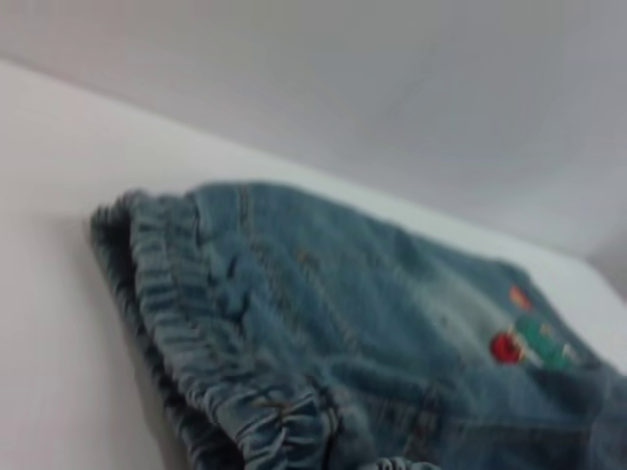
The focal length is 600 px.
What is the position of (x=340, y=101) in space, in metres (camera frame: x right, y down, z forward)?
(0.028, -0.113, 0.493)

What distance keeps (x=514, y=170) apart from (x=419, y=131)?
168 mm

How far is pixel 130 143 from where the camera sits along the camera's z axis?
429mm

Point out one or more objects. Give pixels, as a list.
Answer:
- ruffled waist (196,334)

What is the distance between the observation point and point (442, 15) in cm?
44.4

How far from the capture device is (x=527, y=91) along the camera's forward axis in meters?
0.555

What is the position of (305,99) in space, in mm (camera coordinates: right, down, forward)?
(-1, -112, 480)

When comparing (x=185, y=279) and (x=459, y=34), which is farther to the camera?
(x=459, y=34)

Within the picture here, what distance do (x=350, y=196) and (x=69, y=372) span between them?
1.133 feet

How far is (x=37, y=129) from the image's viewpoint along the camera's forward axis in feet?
1.258

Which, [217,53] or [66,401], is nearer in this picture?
[66,401]

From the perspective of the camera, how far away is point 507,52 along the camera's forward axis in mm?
501

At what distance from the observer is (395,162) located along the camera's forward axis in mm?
583

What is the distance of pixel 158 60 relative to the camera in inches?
16.29

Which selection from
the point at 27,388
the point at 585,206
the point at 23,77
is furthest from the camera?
the point at 585,206

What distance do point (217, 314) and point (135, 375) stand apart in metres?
0.058

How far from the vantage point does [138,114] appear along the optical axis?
0.452m

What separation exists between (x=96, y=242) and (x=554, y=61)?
42.2 centimetres
